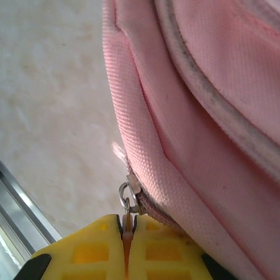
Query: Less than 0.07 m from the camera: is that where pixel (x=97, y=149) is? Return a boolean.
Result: false
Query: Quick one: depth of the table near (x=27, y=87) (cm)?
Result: Roughly 21 cm.
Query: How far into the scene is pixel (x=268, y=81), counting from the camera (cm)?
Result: Maybe 12 cm.
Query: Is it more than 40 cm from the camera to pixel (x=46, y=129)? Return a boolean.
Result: false
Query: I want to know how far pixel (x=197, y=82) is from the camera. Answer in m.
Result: Depth: 0.12 m.
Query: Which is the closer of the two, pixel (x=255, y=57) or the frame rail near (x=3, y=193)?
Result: Pixel (x=255, y=57) is nearer.
